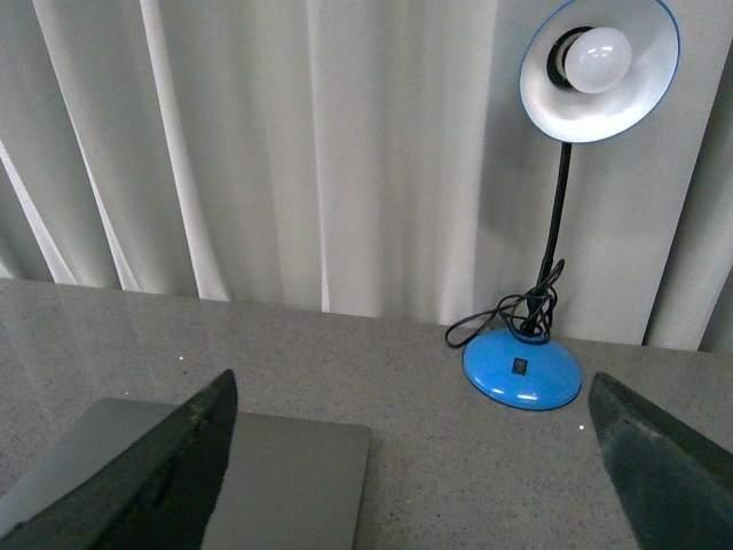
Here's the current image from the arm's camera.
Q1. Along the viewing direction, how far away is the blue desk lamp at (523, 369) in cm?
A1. 51.7

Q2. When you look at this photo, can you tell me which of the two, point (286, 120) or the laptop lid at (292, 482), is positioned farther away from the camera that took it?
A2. point (286, 120)

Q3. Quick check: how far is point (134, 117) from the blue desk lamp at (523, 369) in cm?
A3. 57.9

